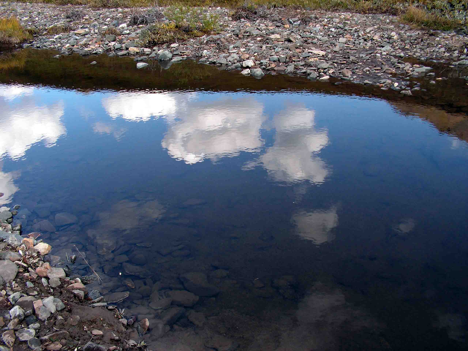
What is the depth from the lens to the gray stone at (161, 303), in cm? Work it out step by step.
Edge pixels: (149, 306), (171, 300)
Actual size parallel to the image plane ~ 24.6 cm
Size in pixels = sqrt((171 - 149)**2 + (306 - 300)**2) = 23 px
Focal length ~ 340 px
Depth = focal length * actual size / size in pixels = 340 * 24.6 / 23 = 363.7 cm
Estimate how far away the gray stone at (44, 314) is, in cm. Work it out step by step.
Edge pixels: (36, 308), (47, 318)
Actual size parallel to the image plane ~ 14.7 cm
Size in pixels = sqrt((47 - 36)**2 + (318 - 308)**2) = 15 px
Depth = focal length * actual size / size in pixels = 340 * 14.7 / 15 = 333.2 cm
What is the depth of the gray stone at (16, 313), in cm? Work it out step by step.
Edge pixels: (9, 312), (24, 312)
Actual size parallel to the image plane ~ 14.2 cm
Size in pixels = 24 - 9 = 15 px
Depth = focal length * actual size / size in pixels = 340 * 14.2 / 15 = 321.9 cm
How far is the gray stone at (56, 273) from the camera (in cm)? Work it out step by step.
Edge pixels: (47, 272), (65, 273)
Actual size parallel to the image plane ~ 20.7 cm
Size in pixels = sqrt((65 - 47)**2 + (273 - 272)**2) = 18 px
Depth = focal length * actual size / size in pixels = 340 * 20.7 / 18 = 391.0 cm
